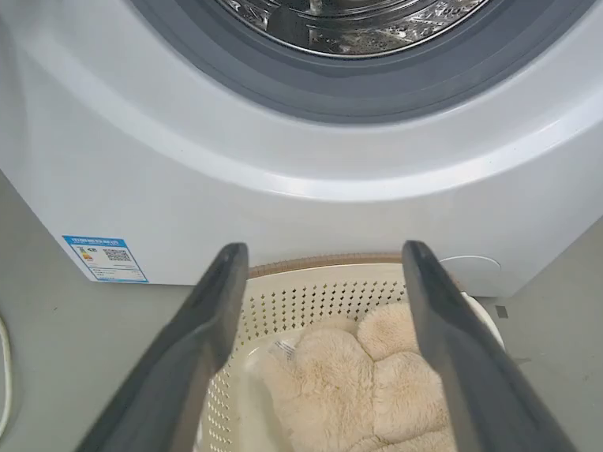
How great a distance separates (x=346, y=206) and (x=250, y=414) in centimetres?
28.9

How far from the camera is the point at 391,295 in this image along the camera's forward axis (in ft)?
1.61

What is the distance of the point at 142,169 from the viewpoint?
0.37 meters

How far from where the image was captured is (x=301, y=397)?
393 mm

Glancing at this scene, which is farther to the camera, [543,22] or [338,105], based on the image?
[338,105]

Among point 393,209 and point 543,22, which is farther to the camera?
point 393,209

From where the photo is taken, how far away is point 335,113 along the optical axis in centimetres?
32.8

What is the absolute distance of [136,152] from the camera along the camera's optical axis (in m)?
0.35

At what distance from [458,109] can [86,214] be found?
385 millimetres

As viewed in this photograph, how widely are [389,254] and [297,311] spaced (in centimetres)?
14.2

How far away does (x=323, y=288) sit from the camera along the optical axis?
47.0 centimetres

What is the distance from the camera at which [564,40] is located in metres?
0.26

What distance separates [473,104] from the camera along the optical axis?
31.2 cm

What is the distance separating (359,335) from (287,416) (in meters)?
0.12

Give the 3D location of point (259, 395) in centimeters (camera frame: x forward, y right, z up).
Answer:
(49.1, -5.5, -21.6)

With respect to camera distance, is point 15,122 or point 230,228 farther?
point 230,228

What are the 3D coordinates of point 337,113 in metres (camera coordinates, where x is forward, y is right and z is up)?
(0.329, 0.029, 0.096)

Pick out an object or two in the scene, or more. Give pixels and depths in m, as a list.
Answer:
- plush laundry [357,397]: 0.389 m
